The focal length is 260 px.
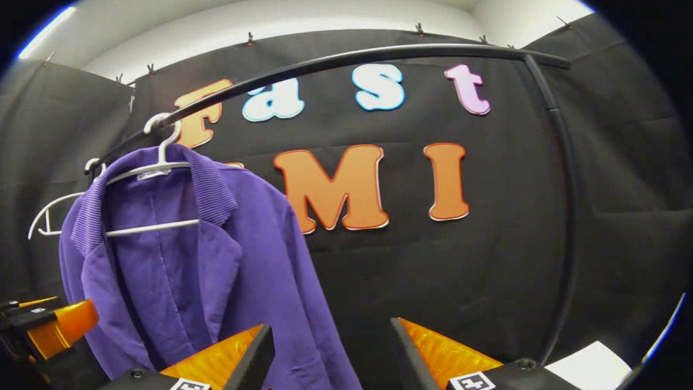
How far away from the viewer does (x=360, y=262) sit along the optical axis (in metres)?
0.876

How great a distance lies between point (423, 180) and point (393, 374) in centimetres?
100.9

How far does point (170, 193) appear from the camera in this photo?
0.331 m

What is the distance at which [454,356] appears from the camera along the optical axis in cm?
8.2

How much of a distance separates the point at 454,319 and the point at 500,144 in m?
0.857

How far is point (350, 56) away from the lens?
0.237 metres

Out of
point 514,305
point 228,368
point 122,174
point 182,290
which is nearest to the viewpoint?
point 228,368

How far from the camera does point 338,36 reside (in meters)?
0.983

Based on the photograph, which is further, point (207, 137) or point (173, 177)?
point (207, 137)

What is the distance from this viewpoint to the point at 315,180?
87.4cm

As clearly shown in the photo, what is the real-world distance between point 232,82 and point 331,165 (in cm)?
62.1

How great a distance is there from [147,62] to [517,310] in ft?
7.853

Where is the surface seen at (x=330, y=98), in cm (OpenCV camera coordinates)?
(-5.5, -43.8, 92.1)

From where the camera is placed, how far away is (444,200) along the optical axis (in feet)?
2.921

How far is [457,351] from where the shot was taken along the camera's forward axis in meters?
0.086

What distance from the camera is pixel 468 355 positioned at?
0.265 feet

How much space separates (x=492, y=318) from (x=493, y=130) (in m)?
0.932

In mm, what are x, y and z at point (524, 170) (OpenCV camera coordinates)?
(787, -143, 888)

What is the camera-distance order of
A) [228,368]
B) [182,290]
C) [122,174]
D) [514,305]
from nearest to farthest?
[228,368], [122,174], [182,290], [514,305]

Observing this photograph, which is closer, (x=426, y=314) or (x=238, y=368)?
(x=238, y=368)

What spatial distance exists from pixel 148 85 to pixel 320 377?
1.554m

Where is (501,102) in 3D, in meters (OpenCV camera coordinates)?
(0.714, -0.493, 0.908)

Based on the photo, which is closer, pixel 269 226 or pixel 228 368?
pixel 228 368
